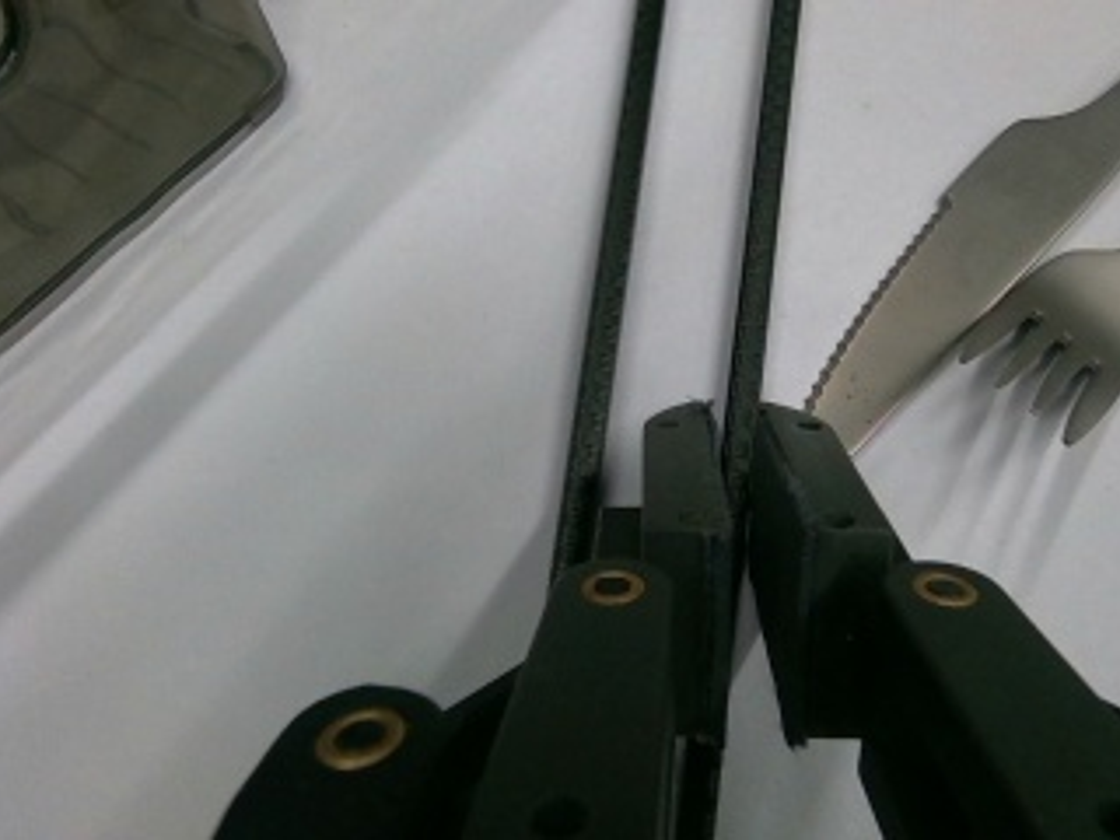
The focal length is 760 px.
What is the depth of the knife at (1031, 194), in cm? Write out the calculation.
Real size ~ 2.1 cm
Edges: (984, 149), (1065, 226)
Size in pixels = sqrt((1065 - 984)**2 + (226 - 149)**2) = 112 px
Distance = focal length * real size / size in pixels = 760 * 2.1 / 112 = 14.2 cm
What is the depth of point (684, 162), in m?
0.14
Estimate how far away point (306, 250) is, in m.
0.13
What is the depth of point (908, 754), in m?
0.06
